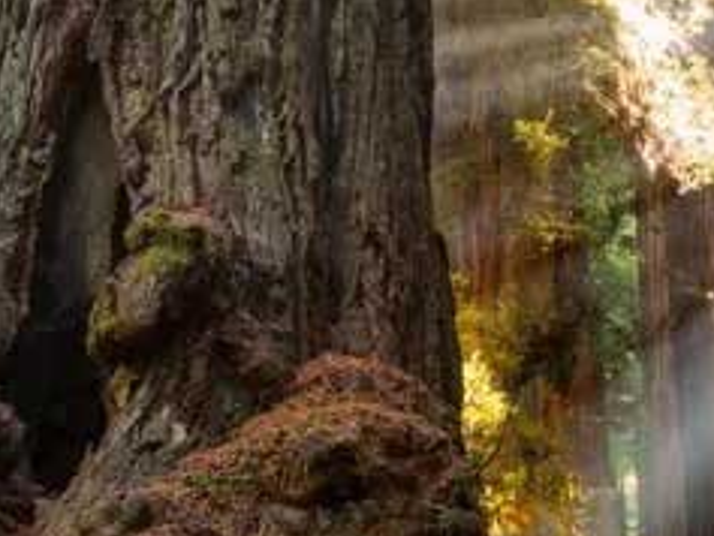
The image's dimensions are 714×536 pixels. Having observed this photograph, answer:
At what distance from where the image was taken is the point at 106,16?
17.8ft

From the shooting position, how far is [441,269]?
5.87 meters

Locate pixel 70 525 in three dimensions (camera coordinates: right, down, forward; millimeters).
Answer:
(-819, 736, 4594)

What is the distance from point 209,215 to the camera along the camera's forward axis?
514cm

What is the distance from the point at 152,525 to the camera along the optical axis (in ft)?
14.5

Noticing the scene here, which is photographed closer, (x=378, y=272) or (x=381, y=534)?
(x=381, y=534)

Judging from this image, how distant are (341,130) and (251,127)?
1.26ft

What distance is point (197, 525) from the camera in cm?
439

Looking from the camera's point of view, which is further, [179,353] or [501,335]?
[501,335]

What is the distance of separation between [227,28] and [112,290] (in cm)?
109

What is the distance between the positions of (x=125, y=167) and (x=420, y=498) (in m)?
1.58

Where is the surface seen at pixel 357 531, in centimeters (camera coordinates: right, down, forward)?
(0, 73, 444)

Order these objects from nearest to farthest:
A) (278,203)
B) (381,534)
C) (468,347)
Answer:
(381,534) → (278,203) → (468,347)

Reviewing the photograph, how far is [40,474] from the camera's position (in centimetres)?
546

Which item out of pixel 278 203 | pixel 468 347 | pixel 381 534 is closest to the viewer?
pixel 381 534

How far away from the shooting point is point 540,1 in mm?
12718

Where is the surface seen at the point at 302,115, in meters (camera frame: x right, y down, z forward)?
(-0.19, -0.53, 5.40)

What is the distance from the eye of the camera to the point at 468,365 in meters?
12.1

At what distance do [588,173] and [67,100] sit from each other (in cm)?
810

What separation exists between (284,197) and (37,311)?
948mm

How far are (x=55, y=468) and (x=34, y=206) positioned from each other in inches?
35.5

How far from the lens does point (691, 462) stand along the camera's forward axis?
13283 millimetres

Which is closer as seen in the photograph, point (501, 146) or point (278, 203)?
point (278, 203)
